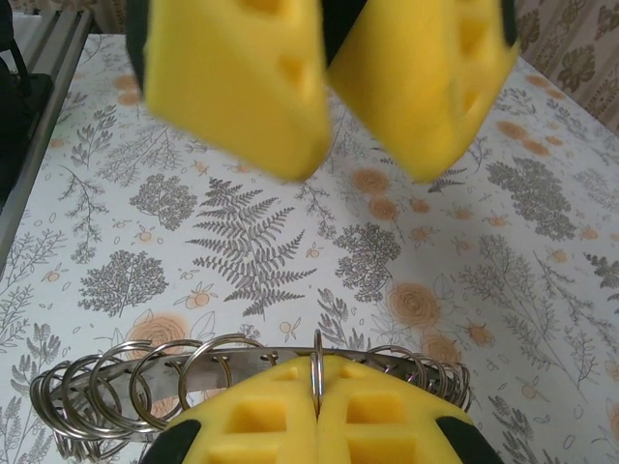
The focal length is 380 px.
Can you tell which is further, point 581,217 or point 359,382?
point 581,217

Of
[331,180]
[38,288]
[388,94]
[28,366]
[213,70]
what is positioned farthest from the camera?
[331,180]

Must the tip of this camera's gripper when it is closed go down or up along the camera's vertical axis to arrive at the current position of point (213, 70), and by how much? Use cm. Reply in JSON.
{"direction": "up", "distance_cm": 6.2}

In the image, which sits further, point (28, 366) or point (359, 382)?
point (28, 366)

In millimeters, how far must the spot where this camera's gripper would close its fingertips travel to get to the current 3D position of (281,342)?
184

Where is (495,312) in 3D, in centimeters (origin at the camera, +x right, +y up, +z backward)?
(14.9, -6.6, -30.6)

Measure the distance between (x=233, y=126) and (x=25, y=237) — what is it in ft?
1.064

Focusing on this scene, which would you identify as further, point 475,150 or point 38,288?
point 475,150

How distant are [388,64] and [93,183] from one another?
0.341 m

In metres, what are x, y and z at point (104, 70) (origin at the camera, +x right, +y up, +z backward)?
(-0.269, 0.210, -0.485)

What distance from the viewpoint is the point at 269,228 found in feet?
1.112

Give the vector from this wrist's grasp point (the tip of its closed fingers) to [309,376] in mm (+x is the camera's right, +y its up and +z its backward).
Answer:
(-2, 5, 14)

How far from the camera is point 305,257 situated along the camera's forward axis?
323 mm

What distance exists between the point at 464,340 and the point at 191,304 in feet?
0.685

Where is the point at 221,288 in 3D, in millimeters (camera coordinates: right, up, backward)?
(-70, -44, -294)

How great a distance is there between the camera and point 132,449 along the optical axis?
0.713 feet

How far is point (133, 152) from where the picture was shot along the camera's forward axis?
1.267 feet

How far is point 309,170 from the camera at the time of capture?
68 millimetres

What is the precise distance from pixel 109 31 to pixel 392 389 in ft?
2.430

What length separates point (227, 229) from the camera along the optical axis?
0.333 m

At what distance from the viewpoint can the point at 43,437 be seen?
0.711 feet

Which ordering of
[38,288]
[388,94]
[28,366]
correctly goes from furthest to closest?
[38,288]
[28,366]
[388,94]

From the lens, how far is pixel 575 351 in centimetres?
29.0

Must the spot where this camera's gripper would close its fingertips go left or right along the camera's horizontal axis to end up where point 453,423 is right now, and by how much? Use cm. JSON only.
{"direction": "right", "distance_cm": 2.2}

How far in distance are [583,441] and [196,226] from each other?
32.6 cm

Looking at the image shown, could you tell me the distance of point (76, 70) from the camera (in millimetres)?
479

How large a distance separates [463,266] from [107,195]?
329 mm
